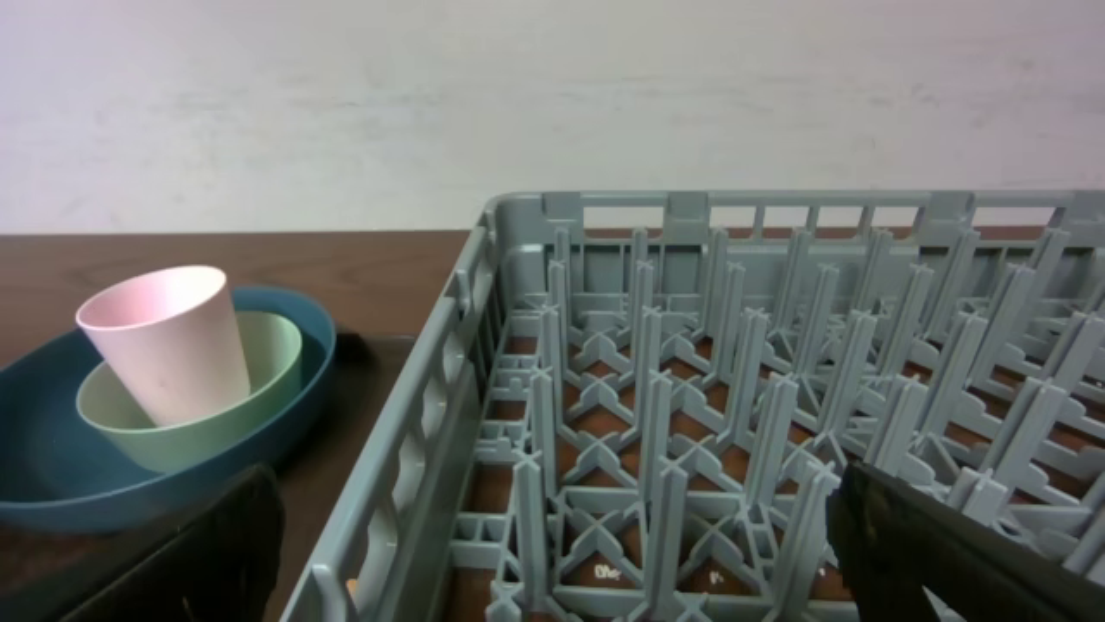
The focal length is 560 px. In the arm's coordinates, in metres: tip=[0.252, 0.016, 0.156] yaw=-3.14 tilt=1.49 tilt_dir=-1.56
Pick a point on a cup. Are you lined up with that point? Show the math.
Cup: at (159, 325)
Going straight down, the gripper lands: below the picture
Gap right in the picture ≈ -0.210 m
Gap up in the picture ≈ 0.182 m
Picture right, in the arm's axes = (cos(yaw), sin(yaw)) = (cos(-3.14), sin(-3.14)) = (-1.000, -0.002)
Picture up, in the arm's axes = (-sin(yaw), cos(yaw)) = (0.002, -1.000)
Move = gap right × picture right + gap up × picture up = -0.210 × (-1.000, -0.002) + 0.182 × (0.002, -1.000) = (0.210, -0.182) m
Target = tip + move = (0.252, 0.016) + (0.210, -0.182) = (0.462, -0.166) m
Distance to move = √(0.210² + (-0.182)²) = 0.278 m
Lined up (within 0.02 m)? 0.278 ≥ 0.02, so no
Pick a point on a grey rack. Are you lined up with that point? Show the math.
Grey rack: at (815, 318)
Going straight down, the gripper lands: below the picture
Gap right in the picture ≈ 0.159 m
Gap up in the picture ≈ 0.239 m
Picture right, in the arm's axes = (cos(yaw), sin(yaw)) = (cos(-3.14), sin(-3.14)) = (-1.000, -0.002)
Picture up, in the arm's axes = (-sin(yaw), cos(yaw)) = (0.002, -1.000)
Move = gap right × picture right + gap up × picture up = 0.159 × (-1.000, -0.002) + 0.239 × (0.002, -1.000) = (-0.159, -0.239) m
Target = tip + move = (0.252, 0.016) + (-0.159, -0.239) = (0.093, -0.223) m
Distance to move = √((-0.159)² + (-0.239)²) = 0.287 m
Lined up (within 0.02 m)? 0.287 ≥ 0.02, so no
